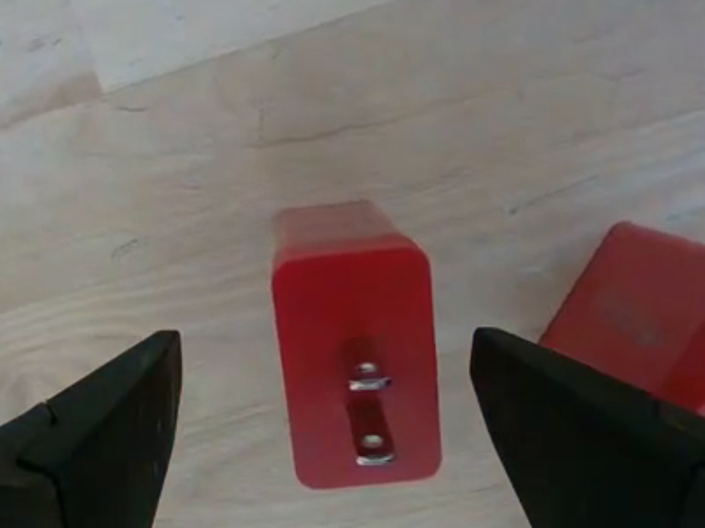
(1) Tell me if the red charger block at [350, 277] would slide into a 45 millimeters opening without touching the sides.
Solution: Yes.
